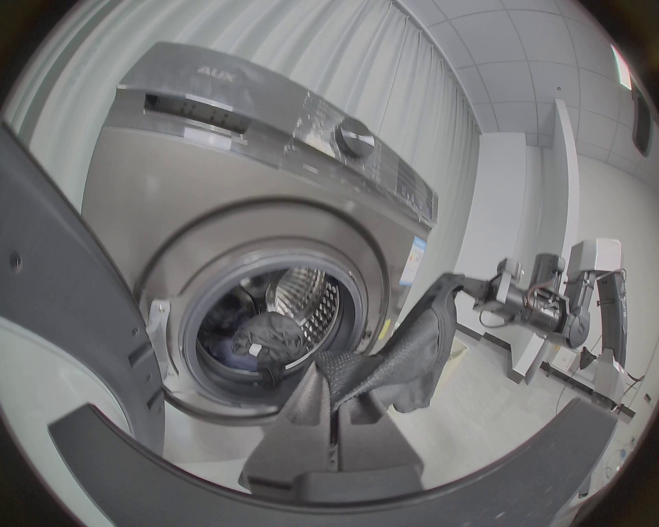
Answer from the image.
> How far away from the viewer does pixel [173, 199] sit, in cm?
13.9
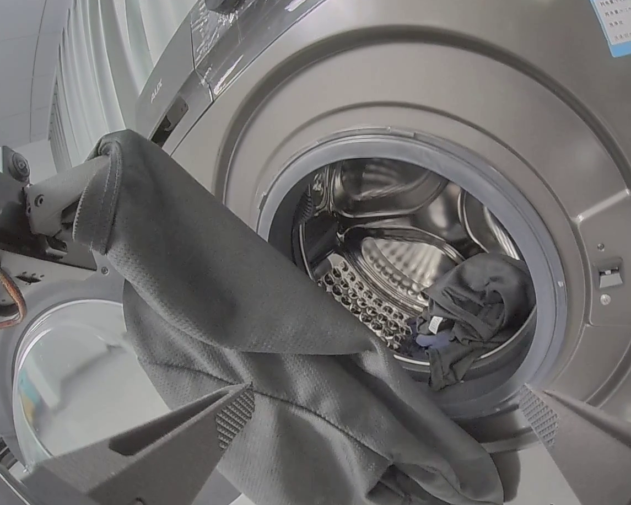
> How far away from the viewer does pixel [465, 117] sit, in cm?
15.8
